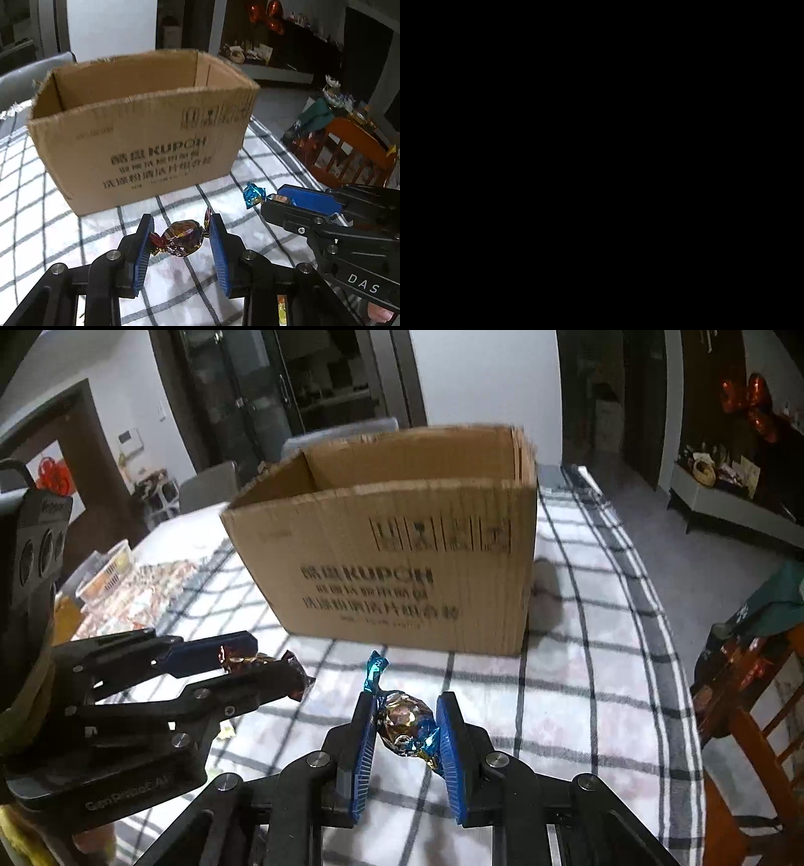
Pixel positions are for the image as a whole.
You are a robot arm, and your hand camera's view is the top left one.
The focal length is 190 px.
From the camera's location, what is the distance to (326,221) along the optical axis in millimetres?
97

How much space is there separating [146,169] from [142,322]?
16.8 centimetres

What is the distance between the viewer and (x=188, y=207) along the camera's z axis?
0.823ft

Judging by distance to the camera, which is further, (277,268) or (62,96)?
(62,96)

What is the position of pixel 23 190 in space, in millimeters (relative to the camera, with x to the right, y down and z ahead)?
(-286, 42, 210)

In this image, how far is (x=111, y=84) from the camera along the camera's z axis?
0.800 ft

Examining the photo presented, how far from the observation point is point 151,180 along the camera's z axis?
21.9 centimetres

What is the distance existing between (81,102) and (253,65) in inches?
92.19

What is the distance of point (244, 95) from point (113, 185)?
0.168m

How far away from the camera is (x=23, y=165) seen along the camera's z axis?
0.243 m

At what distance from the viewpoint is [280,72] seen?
2.398 metres

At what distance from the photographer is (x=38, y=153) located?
0.402 feet

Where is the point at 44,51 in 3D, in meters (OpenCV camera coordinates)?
(-1.097, -0.843, 0.878)

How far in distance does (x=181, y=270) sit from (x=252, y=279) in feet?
0.500

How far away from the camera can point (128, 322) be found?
5.42 inches

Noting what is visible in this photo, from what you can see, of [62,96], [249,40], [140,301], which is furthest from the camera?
[249,40]

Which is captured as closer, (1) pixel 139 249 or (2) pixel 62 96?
(1) pixel 139 249
